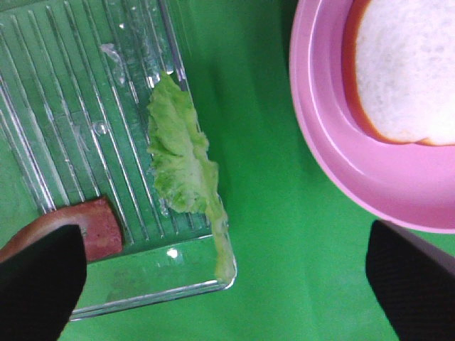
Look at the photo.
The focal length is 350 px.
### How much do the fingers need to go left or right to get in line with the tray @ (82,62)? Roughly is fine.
left: 3 inches

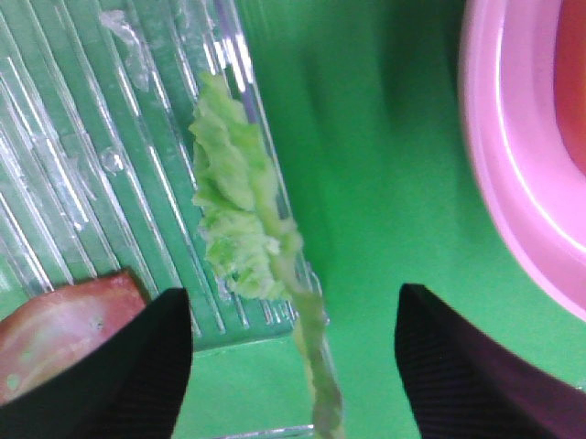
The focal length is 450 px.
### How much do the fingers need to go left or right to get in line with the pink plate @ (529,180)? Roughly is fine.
right: 3 inches

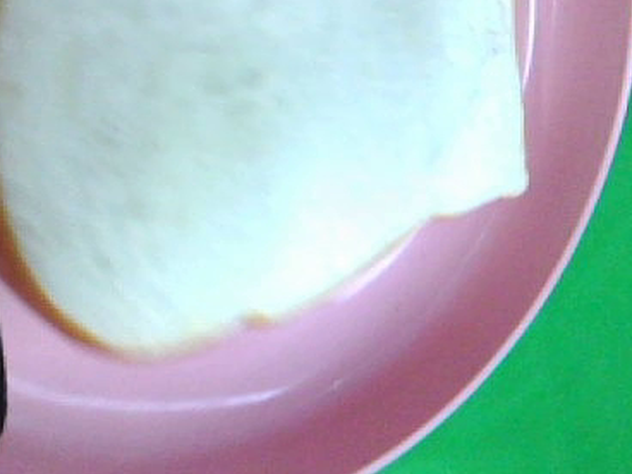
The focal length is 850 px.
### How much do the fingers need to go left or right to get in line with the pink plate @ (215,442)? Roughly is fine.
left: 1 inch

